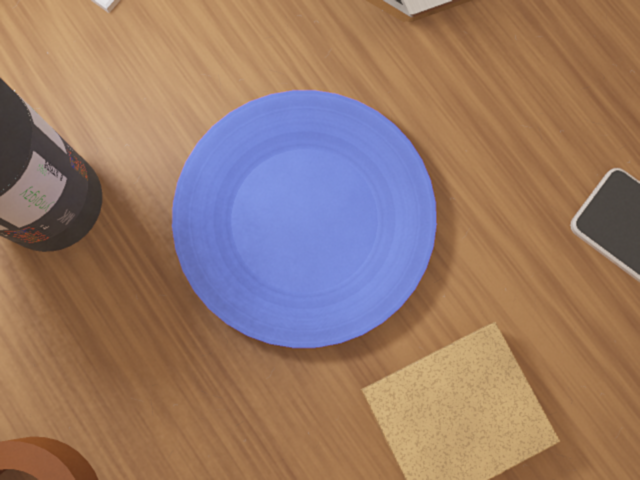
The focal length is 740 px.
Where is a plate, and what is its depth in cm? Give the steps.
Location: (304, 218)
Endpoints: (172, 218), (435, 218)
Apparent size = 435 - 172 = 263 px
Real size ≈ 21.0 cm
Distance = focal length × real size / apparent size = 740 × 21.0 / 263 = 59.1 cm
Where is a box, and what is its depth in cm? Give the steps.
Location: (460, 411)
Endpoints: (391, 451), (527, 382)
Apparent size = √((527 - 391)² + (451 - 382)²) = 153 px
Real size ≈ 11.6 cm
Distance = focal length × real size / apparent size = 740 × 11.6 / 153 = 56.1 cm
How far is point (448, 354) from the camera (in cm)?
56.0
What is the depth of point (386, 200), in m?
0.606
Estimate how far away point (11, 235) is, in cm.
53.9
